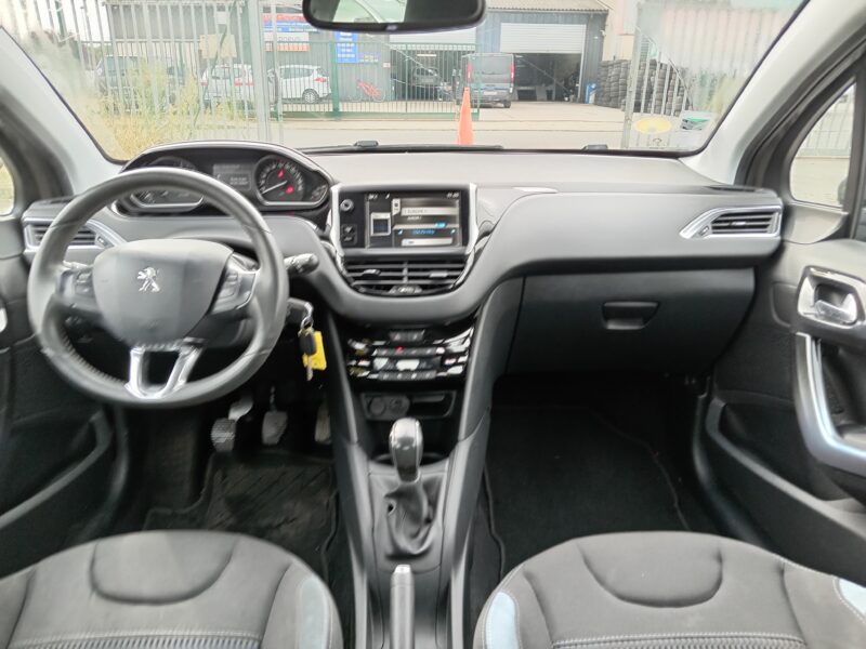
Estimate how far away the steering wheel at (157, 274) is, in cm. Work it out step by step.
Endpoints: (26, 287), (288, 287)
Actual size ≈ 36.7 cm
Size in pixels = 288 - 26 = 262 px
Focal length ≈ 630 px
Distance = focal length × actual size / size in pixels = 630 × 36.7 / 262 = 88.2 cm
